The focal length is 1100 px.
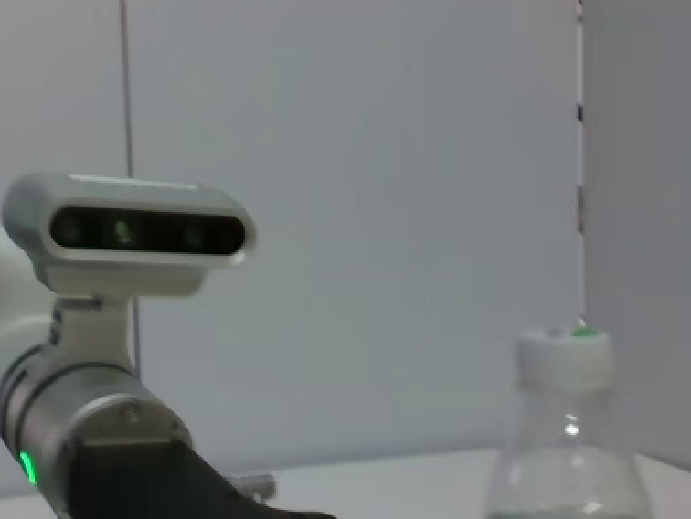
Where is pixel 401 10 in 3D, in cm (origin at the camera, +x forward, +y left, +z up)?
(93.1, -4.6, 20.8)

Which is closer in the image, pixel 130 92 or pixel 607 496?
pixel 607 496

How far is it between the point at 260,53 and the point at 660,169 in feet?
1.111

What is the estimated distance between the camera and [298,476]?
0.892 metres

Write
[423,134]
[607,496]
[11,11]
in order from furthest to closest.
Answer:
1. [423,134]
2. [11,11]
3. [607,496]

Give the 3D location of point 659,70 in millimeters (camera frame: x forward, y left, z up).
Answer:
(917, -253, 153)

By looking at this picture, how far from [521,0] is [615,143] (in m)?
0.147

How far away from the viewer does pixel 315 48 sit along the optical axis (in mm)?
904

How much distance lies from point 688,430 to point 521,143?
27.8cm

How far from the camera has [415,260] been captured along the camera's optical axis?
0.955 m

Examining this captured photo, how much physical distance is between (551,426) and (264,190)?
0.540m

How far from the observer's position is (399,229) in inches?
37.25

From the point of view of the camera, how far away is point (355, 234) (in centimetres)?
93.1

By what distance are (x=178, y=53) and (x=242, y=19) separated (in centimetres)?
6.0

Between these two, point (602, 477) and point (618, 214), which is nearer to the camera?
point (602, 477)

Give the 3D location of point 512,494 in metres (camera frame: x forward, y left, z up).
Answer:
(0.388, -0.058, -0.082)

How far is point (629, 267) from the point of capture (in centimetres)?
96.2

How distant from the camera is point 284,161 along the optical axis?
2.960 ft

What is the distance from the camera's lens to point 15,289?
54.7 centimetres

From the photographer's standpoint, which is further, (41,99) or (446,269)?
(446,269)

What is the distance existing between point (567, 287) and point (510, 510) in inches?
25.46

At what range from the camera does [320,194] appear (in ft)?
3.009

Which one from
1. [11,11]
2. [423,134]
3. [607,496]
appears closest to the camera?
[607,496]
